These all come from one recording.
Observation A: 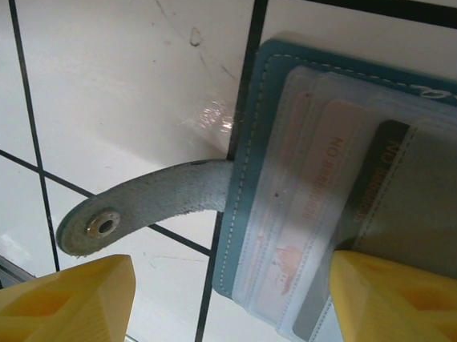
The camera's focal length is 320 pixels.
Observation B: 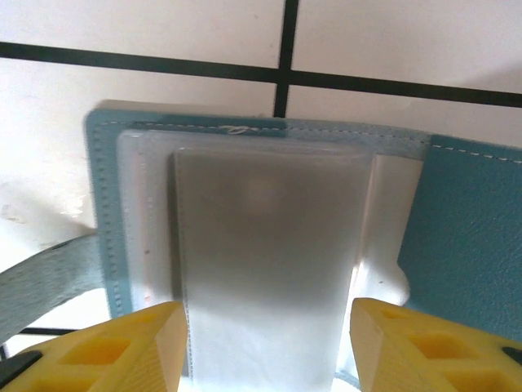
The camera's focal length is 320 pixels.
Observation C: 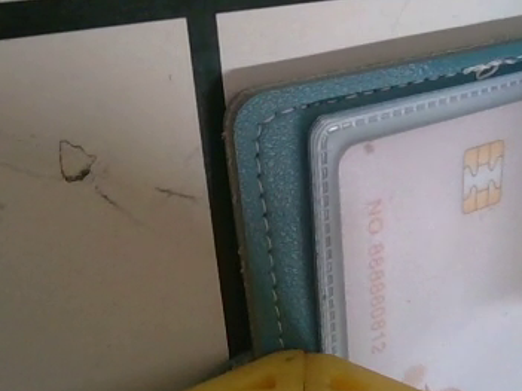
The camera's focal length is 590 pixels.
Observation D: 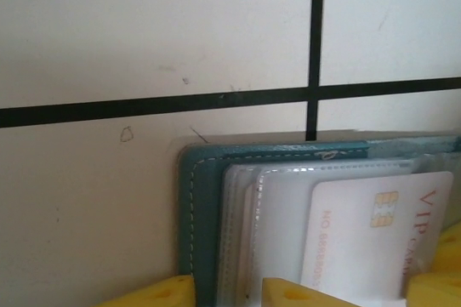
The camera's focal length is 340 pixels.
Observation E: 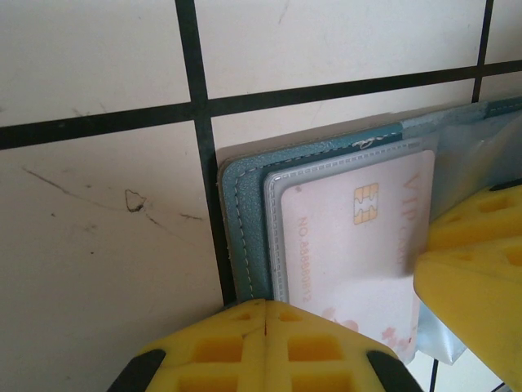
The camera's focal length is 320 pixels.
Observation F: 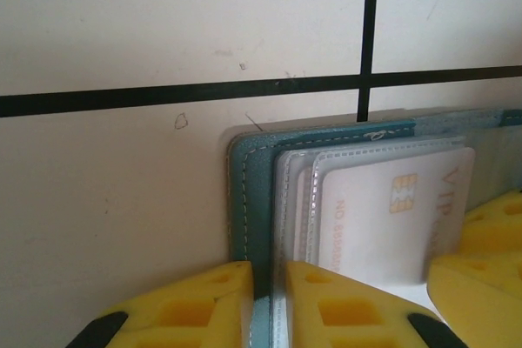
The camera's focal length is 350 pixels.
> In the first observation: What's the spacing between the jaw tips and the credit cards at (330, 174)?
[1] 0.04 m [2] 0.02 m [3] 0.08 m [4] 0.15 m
[1] 0.04 m
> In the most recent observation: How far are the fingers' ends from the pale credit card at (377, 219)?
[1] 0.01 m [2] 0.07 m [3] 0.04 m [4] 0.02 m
[3] 0.04 m
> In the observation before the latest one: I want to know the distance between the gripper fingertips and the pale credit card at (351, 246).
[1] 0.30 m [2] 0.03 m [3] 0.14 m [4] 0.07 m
[2] 0.03 m
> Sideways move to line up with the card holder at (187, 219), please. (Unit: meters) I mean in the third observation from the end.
Left by 0.01 m.
